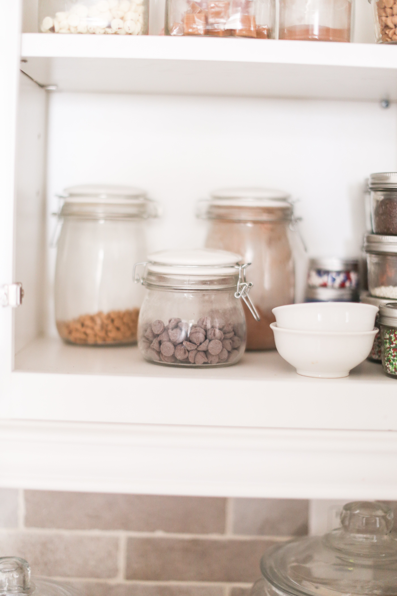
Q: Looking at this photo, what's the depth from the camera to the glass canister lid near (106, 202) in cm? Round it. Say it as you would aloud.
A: ninety-nine centimetres
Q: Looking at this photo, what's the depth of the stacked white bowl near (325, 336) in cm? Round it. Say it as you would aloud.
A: eighty-four centimetres
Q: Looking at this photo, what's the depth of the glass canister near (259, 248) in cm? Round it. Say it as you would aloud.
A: ninety-nine centimetres
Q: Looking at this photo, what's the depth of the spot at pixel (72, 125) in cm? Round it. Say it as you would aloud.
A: one hundred four centimetres
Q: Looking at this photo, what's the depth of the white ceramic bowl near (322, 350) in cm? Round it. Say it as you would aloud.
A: eighty-five centimetres
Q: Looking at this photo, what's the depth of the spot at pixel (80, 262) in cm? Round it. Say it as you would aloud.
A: one hundred one centimetres
